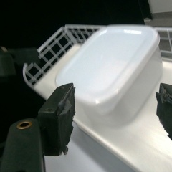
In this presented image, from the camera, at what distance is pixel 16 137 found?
65 mm

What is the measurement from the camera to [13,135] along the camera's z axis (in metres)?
0.07

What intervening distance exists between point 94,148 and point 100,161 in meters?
0.04

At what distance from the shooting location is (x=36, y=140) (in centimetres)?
6.3

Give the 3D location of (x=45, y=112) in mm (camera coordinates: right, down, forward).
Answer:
(-18, 12, 74)

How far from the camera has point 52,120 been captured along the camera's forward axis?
75 millimetres

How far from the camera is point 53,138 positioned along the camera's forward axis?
0.08m

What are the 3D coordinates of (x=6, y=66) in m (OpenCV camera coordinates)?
(-0.093, -0.023, 0.193)

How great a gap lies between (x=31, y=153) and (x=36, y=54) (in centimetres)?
21.9

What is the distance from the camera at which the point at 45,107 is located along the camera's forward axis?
7.8 cm

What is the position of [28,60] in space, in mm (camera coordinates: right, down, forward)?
(-90, -41, 260)

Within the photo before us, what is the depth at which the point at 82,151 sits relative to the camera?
440 millimetres

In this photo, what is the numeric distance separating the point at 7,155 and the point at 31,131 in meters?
0.01

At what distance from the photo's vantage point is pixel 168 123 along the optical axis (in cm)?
8.9

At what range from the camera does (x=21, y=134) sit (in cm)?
6.7
